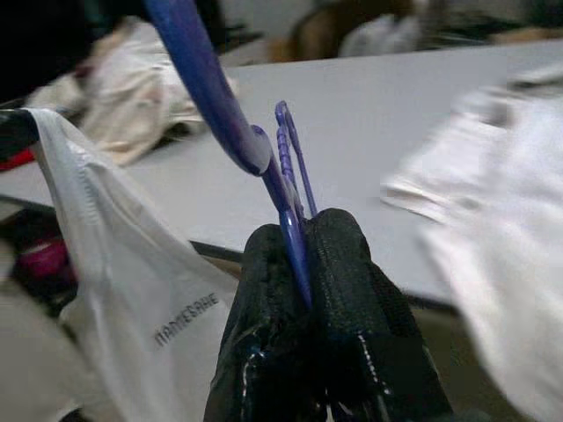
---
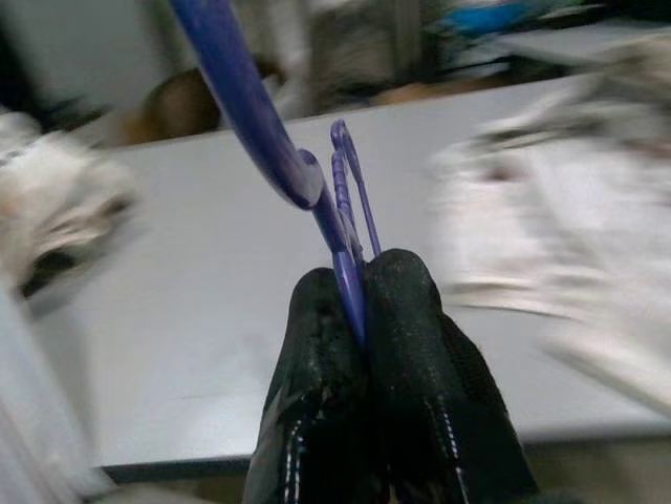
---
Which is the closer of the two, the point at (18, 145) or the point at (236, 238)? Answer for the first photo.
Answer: The point at (18, 145)
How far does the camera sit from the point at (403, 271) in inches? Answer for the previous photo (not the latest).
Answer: 10.2 inches
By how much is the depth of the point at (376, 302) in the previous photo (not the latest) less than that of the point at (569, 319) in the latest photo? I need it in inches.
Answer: 7.0 inches
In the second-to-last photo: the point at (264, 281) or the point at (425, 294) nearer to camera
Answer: The point at (264, 281)
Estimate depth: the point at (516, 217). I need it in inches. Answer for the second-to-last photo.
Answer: 10.1 inches
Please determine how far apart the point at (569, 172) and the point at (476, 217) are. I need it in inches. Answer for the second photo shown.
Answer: 3.5 inches
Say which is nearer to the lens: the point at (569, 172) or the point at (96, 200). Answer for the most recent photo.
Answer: The point at (569, 172)
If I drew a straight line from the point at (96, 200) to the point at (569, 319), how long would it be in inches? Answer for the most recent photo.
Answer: 17.5 inches
